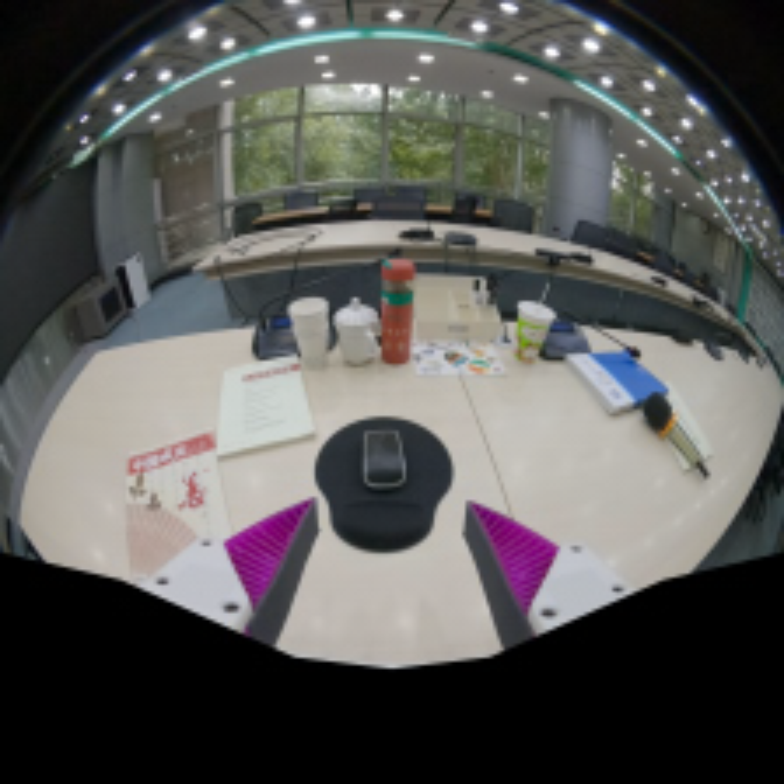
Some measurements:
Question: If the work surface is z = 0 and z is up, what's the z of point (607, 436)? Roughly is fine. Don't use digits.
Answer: Zero centimetres

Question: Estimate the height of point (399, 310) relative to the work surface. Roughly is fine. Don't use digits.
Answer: Thirteen centimetres

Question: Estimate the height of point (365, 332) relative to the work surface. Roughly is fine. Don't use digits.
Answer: Nine centimetres

